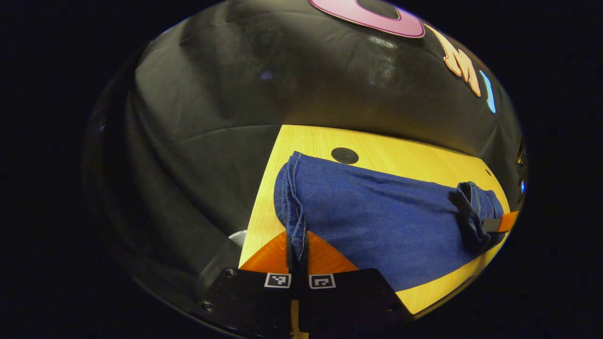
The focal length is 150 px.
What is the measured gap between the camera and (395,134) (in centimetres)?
37.7

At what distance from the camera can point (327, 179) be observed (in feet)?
0.70

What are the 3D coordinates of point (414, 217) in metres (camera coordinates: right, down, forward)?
(0.162, 0.073, 0.160)

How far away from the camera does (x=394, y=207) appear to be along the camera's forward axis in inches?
6.94

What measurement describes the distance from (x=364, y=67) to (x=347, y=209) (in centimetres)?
32.2

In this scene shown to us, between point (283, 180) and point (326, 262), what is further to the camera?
point (283, 180)

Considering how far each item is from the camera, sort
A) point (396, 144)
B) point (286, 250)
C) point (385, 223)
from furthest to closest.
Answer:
point (396, 144)
point (385, 223)
point (286, 250)

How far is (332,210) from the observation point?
6.75 inches

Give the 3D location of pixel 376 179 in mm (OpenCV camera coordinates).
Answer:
(115, 13, 210)

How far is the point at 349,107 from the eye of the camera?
32.5 centimetres

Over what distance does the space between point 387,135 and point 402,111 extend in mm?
103

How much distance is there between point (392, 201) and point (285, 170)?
167 mm

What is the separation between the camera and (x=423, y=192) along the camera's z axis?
0.19 meters

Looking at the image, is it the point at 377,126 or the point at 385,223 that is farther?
the point at 377,126

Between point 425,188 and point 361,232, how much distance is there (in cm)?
16.5

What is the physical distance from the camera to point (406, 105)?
0.28 meters

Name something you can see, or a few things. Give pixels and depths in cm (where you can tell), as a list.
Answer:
- stitched cuffs [293, 207]: 16.9 cm
- jeans [377, 221]: 15.8 cm
- waist [473, 207]
- pale wooden table [377, 146]: 33.4 cm

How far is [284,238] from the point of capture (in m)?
0.12
